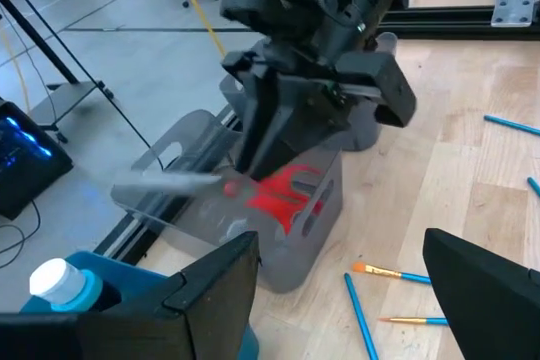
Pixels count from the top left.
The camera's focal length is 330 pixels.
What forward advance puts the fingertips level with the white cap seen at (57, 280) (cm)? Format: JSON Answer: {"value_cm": 8.8}
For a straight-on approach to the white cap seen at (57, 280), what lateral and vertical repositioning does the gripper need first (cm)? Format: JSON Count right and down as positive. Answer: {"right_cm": -18.5, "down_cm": 8.4}
